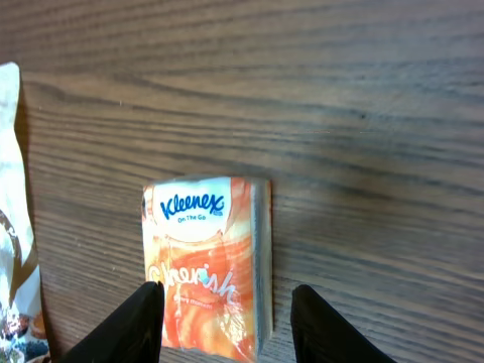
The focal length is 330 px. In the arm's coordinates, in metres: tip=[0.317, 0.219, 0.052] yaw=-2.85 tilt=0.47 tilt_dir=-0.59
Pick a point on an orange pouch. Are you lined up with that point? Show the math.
Orange pouch: at (207, 215)
Where the gripper would land: (259, 261)
Offset right in the picture ≈ -0.021 m
Offset up in the picture ≈ 0.018 m
Picture right, in the arm's axes = (cos(yaw), sin(yaw)) = (cos(-2.85), sin(-2.85)) = (-0.958, -0.287)
Picture up, in the arm's axes = (-sin(yaw), cos(yaw)) = (0.287, -0.958)
Move = offset right × picture right + offset up × picture up = -0.021 × (-0.958, -0.287) + 0.018 × (0.287, -0.958) = (0.025, -0.011) m
New position = tip + move = (0.317, 0.219) + (0.025, -0.011) = (0.342, 0.208) m
Distance to move = √(0.025² + (-0.011)²) = 0.027 m
Lined up (within 0.02 m)? 0.027 ≥ 0.02, so no
